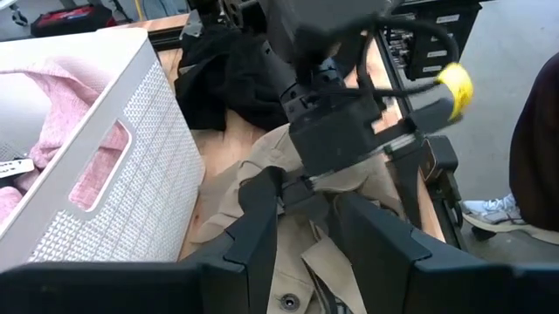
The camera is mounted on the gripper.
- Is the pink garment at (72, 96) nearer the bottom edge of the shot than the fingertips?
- No.
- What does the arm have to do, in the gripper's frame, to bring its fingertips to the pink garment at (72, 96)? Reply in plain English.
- 0.236 meters to the left, 0.017 meters up and 0.209 meters forward from the fingertips.
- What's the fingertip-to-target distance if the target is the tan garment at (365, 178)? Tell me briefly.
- About 0.132 meters from the tan garment at (365, 178).
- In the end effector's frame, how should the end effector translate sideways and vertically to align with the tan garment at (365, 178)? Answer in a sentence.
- To line the gripper up with the tan garment at (365, 178) in its own frame, it should move 0.057 meters to the right and 0.037 meters down.
